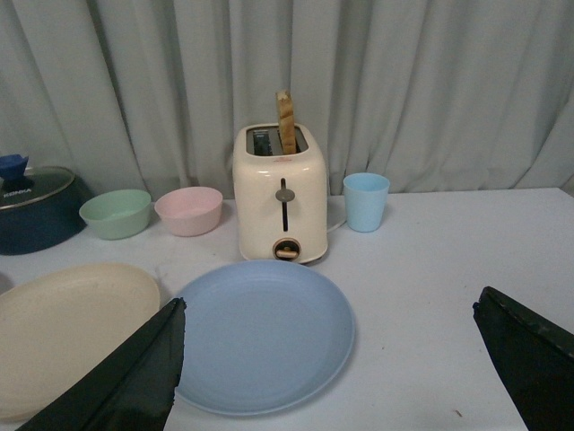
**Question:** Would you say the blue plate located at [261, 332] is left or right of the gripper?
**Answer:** left

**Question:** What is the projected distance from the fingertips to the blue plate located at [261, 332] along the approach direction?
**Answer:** approx. 0.226 m

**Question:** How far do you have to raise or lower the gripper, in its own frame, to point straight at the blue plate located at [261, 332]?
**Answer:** down 0.261 m

